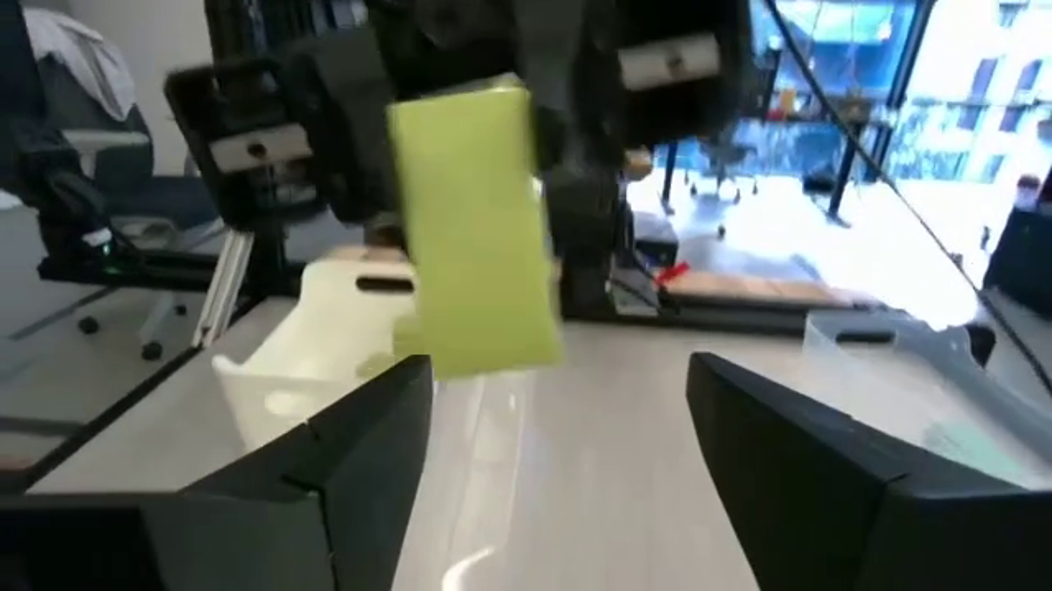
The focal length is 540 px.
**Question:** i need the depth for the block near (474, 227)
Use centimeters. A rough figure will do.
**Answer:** Around 11 cm.

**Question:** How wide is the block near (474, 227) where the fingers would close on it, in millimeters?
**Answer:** Around 29 mm.

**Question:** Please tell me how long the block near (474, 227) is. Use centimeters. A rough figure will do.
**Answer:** Around 6 cm.

